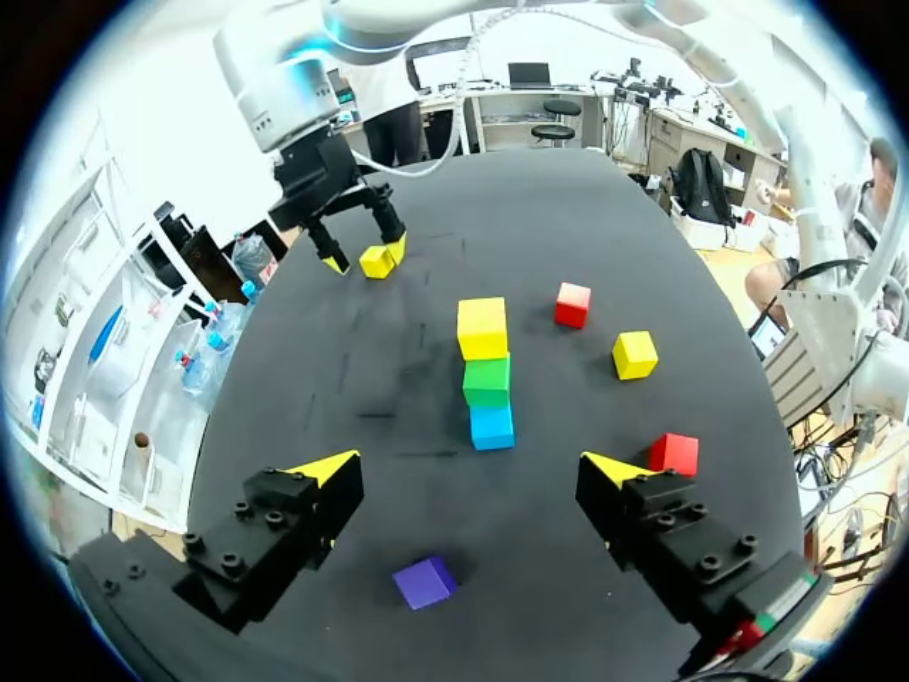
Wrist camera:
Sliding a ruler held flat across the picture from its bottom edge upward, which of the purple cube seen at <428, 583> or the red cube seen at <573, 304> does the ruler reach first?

The purple cube.

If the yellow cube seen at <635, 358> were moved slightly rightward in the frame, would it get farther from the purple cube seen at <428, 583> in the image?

Yes.

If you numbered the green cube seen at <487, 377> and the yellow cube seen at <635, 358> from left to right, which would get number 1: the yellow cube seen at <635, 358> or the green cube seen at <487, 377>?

The green cube.

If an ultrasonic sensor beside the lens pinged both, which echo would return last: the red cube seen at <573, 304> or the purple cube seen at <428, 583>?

The red cube.

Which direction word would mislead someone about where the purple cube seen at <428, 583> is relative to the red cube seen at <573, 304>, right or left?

Right.

